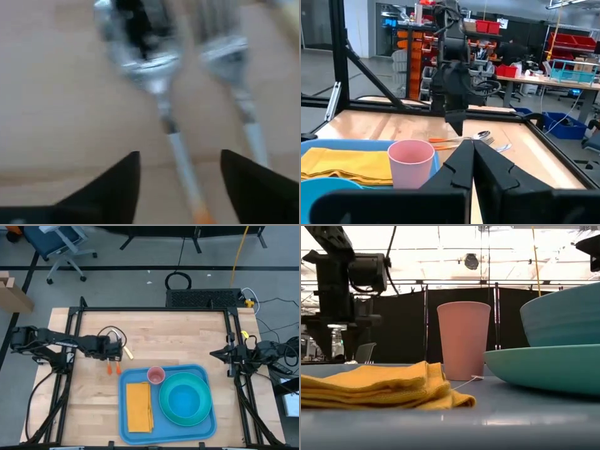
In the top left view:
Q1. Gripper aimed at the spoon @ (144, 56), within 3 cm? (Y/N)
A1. N

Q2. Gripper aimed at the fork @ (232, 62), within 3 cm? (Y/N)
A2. N

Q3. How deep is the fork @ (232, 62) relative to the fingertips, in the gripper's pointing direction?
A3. 1.6 in

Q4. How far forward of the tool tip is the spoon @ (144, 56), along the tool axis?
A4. 1.2 in

